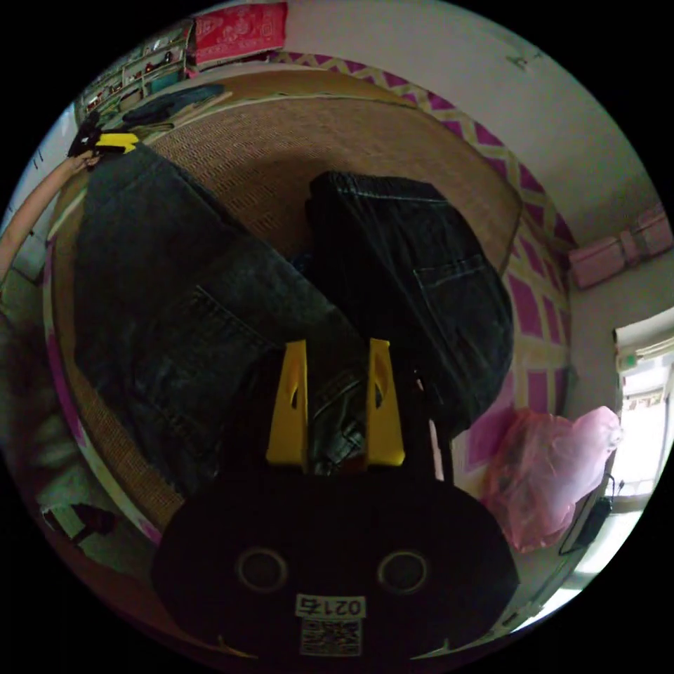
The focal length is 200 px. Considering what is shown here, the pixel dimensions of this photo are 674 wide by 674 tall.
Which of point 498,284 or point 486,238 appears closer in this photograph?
point 498,284

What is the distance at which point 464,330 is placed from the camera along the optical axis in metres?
0.23

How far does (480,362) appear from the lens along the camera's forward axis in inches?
9.32

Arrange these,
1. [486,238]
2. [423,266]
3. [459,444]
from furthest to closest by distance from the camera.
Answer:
[486,238] > [459,444] > [423,266]

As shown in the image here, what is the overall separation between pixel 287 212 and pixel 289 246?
2.78 inches

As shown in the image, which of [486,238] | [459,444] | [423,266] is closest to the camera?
[423,266]

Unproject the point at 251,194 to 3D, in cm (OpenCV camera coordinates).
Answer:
(-15.3, -25.7, 27.8)

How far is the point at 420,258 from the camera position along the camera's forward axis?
233mm

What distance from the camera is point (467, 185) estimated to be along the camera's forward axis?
508mm

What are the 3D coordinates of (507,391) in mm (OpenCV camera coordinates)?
(407, 121, 375)

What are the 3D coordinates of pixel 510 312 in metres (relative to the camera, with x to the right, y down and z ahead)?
(0.302, -0.051, 0.276)

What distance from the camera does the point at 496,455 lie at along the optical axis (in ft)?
1.12

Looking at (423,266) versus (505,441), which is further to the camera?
(505,441)

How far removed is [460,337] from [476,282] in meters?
0.10

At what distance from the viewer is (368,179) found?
0.23 metres

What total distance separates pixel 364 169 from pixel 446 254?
325 mm

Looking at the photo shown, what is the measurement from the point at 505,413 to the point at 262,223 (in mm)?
635

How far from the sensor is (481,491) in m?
0.32

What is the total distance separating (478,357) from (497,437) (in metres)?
0.29

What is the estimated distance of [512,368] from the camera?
39.3cm

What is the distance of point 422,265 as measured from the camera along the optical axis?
23.2cm

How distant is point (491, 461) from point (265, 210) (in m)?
0.69

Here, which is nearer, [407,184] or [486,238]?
[407,184]
